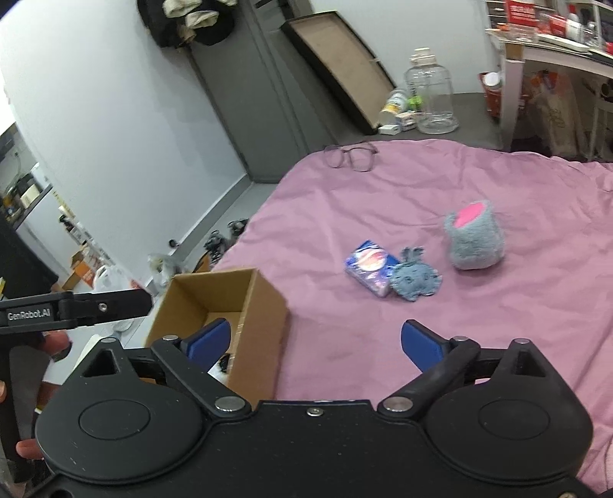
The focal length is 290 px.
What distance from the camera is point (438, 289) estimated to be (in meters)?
0.33

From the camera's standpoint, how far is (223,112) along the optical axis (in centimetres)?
141.6

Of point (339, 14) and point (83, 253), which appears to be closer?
point (339, 14)

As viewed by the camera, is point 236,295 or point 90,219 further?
point 90,219

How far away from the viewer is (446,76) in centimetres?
54.5

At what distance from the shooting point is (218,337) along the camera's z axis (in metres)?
0.12

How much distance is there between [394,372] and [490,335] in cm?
11.3

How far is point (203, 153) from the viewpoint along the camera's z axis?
4.679ft

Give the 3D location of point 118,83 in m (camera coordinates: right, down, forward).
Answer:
(-0.905, -0.774, 0.906)

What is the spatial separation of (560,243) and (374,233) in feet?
0.95

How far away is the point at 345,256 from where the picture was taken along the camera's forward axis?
42.4 centimetres

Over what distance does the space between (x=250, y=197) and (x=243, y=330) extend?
1.44 metres

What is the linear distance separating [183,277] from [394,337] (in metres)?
0.29

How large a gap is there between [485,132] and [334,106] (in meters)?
0.41

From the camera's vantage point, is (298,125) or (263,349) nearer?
(263,349)

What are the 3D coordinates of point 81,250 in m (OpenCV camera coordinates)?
(-1.480, -0.008, 1.363)

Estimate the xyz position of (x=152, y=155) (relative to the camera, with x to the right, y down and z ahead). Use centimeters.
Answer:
(-79.5, -47.0, 117.7)

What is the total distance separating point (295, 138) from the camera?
1.35m

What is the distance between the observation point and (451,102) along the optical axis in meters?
0.58

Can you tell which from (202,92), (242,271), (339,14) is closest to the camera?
(242,271)

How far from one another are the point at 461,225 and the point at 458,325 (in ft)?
0.38

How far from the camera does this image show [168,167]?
4.146 ft

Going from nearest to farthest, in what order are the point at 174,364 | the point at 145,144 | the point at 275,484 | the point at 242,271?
the point at 275,484 < the point at 174,364 < the point at 242,271 < the point at 145,144
